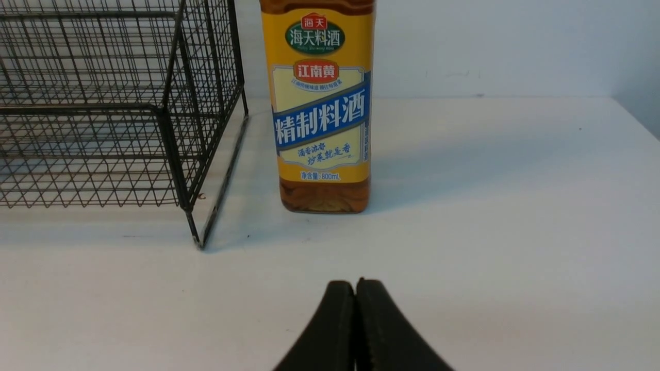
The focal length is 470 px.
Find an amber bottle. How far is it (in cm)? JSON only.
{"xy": [322, 102], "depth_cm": 33.0}
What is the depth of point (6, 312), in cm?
31.0
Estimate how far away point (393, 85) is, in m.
0.569
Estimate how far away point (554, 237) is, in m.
0.367
